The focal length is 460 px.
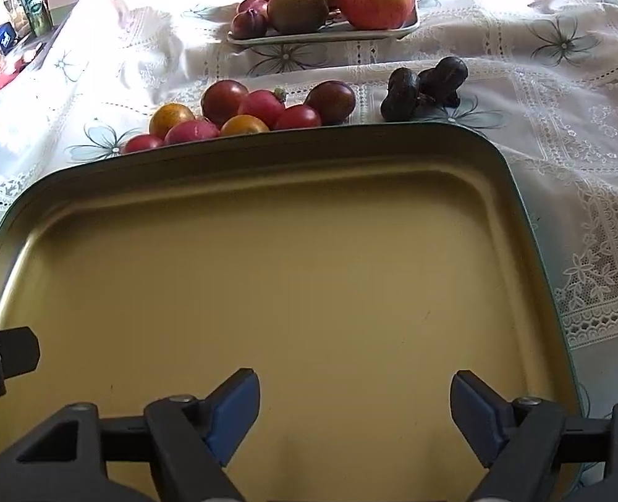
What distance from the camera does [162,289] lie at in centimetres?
24.5

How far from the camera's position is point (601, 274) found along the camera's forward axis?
0.635ft

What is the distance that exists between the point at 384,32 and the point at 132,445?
404 mm

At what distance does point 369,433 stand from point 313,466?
0.028 meters

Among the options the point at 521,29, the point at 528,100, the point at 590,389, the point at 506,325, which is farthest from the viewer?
the point at 521,29

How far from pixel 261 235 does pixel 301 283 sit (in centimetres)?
4.1

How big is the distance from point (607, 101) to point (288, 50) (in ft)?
0.952

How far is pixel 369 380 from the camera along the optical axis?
0.199m

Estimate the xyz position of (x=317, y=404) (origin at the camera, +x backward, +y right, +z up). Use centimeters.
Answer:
(-19.5, 0.3, -6.7)

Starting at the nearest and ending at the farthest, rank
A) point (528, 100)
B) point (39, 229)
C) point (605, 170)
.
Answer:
point (605, 170) → point (39, 229) → point (528, 100)

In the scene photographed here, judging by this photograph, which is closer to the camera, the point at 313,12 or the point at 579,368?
the point at 579,368

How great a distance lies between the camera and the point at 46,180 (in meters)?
0.276

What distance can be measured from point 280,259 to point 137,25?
0.418 meters

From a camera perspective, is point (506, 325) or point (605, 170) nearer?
point (506, 325)

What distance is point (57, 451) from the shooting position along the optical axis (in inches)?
2.93

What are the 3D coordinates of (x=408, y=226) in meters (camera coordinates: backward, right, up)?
(-0.249, 0.055, 0.014)

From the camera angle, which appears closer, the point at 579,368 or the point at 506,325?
the point at 579,368

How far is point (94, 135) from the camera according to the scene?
355 millimetres

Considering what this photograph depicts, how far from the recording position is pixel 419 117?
32.3 cm

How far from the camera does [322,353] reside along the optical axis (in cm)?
21.0

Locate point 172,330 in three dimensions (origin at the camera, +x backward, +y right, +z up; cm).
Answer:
(-22.9, -7.1, -4.0)

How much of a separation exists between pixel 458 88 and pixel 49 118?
14.92 inches

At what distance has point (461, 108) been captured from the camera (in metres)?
0.327
